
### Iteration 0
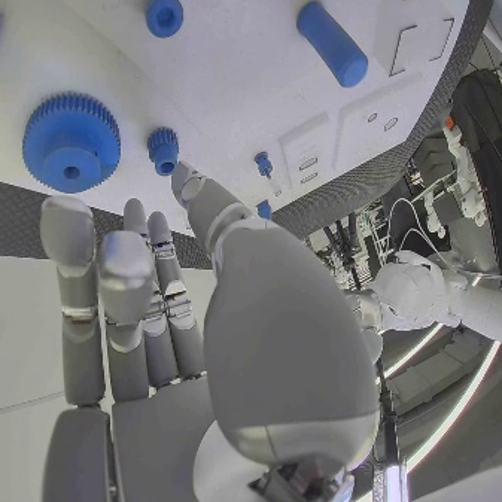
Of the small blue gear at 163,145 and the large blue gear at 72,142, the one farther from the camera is the small blue gear.

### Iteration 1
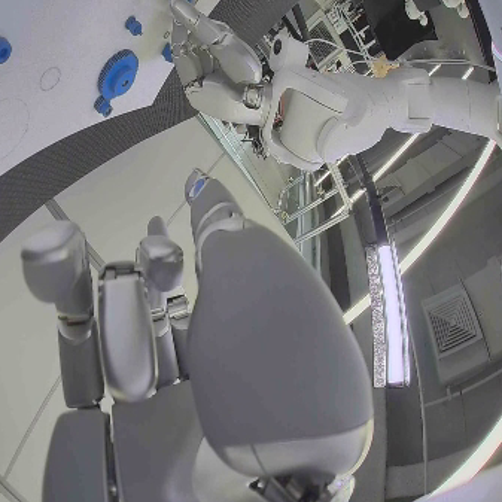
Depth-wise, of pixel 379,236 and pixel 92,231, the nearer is pixel 379,236.
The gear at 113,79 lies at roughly 7 inches from the camera.
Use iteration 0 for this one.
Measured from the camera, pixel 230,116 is 5 inches away.
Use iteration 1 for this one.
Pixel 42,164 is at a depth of 7 inches.

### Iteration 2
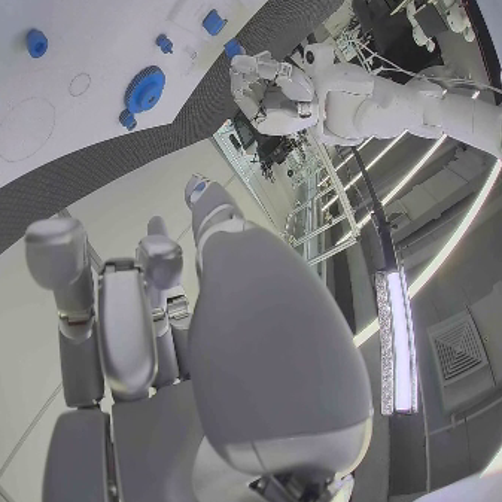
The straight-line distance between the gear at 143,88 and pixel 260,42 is 12 inches.
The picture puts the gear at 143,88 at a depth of 8 inches.
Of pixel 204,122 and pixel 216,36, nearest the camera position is pixel 216,36.
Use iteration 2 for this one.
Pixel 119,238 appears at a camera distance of 35 inches.
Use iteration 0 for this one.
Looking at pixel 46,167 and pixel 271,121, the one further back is pixel 271,121.
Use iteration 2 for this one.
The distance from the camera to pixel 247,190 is 56 inches.
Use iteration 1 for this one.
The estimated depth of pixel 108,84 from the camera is 7 inches.
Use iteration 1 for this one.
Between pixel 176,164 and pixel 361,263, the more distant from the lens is pixel 361,263.
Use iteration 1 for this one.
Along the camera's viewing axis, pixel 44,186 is 8 inches out.
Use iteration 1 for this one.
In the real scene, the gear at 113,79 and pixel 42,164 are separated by 6 inches, point to point.
